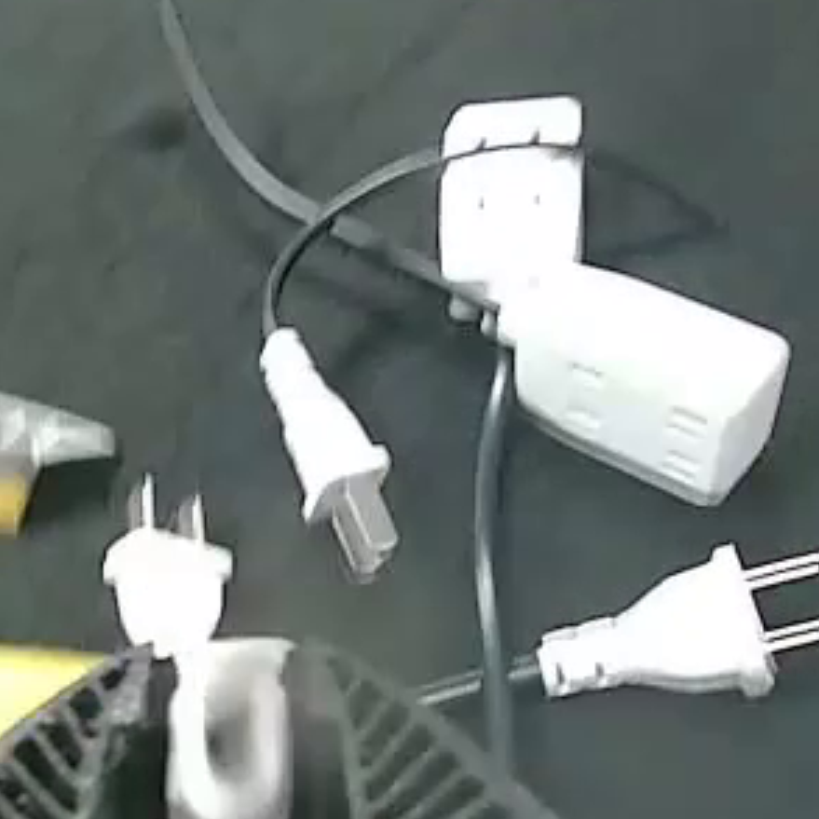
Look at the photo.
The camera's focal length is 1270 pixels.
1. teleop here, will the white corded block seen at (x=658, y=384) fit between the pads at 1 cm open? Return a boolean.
False
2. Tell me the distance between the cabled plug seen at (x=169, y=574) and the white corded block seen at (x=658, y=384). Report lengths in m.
0.100
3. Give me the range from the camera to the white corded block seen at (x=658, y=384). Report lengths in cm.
23.7
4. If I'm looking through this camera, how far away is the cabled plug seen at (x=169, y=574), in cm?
24.7
